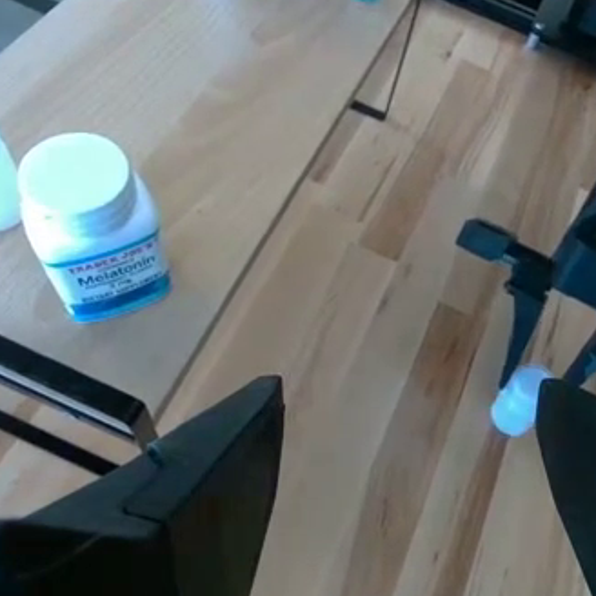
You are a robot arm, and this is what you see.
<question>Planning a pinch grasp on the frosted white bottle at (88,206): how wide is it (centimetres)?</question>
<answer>~4.8 centimetres</answer>
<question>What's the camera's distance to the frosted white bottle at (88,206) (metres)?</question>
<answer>~0.215 metres</answer>
